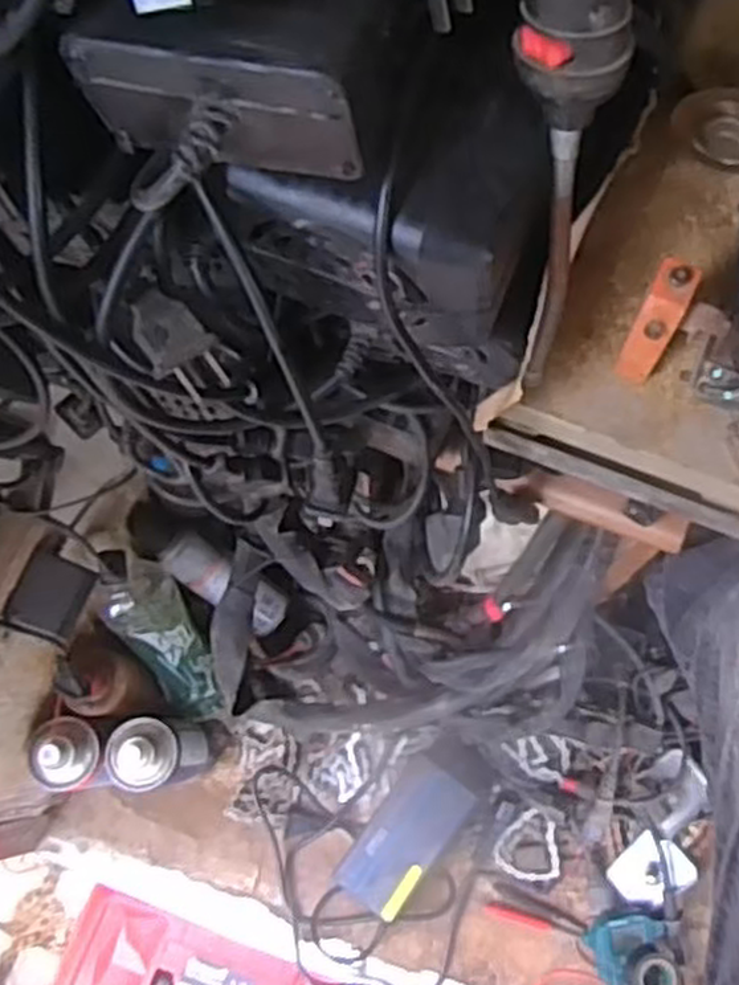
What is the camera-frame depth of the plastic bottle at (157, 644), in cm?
91.7
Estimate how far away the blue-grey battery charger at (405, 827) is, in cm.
95.8
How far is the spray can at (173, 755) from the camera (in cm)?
92.6
